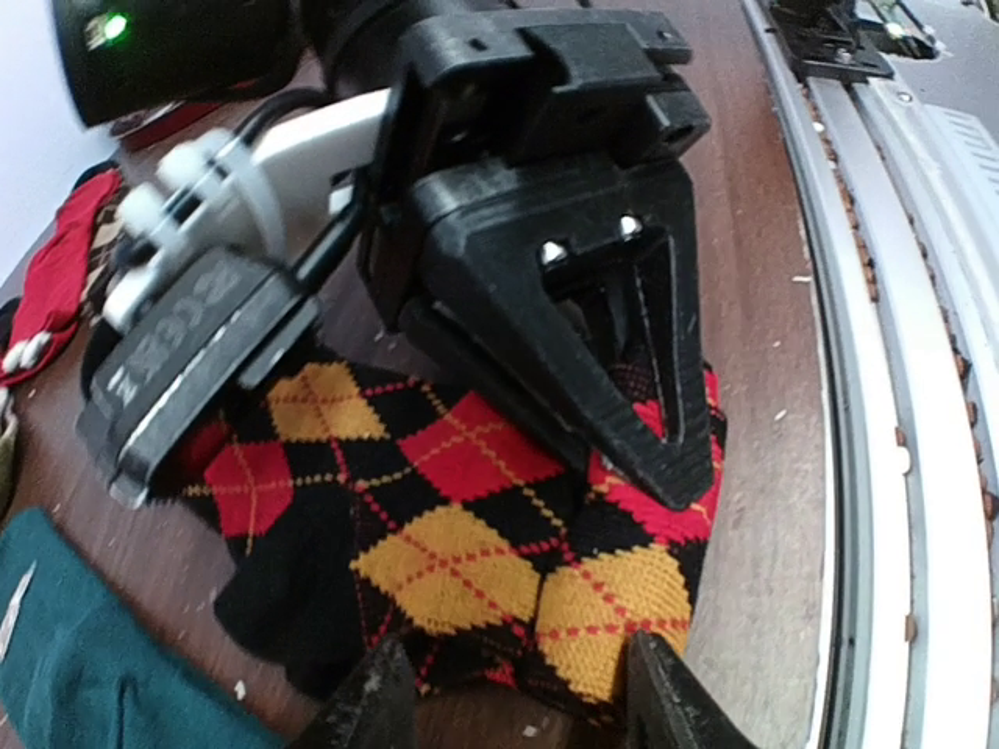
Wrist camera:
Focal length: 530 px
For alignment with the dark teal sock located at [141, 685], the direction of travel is left.
